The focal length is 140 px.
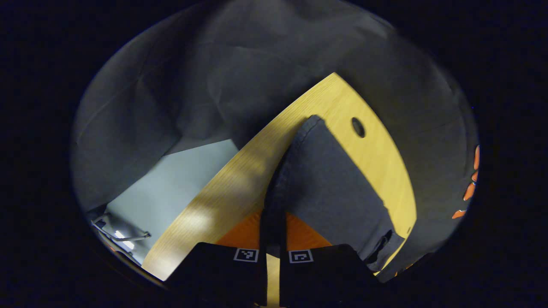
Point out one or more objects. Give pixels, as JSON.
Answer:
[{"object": "pale floor", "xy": [171, 188]}, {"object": "jeans", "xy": [329, 192]}]

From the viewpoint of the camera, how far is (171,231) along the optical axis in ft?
0.327

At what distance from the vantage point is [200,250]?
5.3 cm
